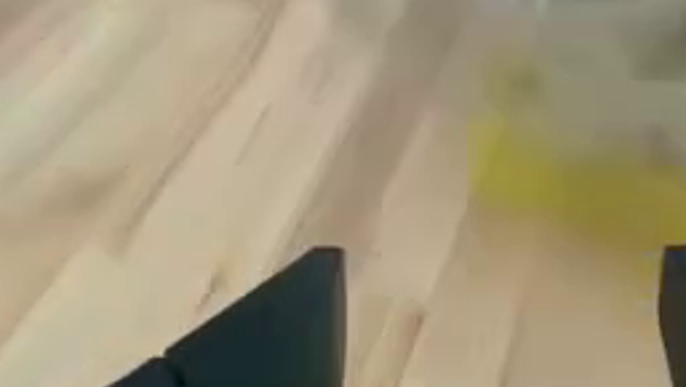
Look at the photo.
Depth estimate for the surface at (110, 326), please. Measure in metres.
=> roughly 0.425 m
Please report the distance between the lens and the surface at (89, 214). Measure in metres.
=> roughly 0.469 m
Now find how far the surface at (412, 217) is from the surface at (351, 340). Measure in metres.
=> roughly 0.084 m
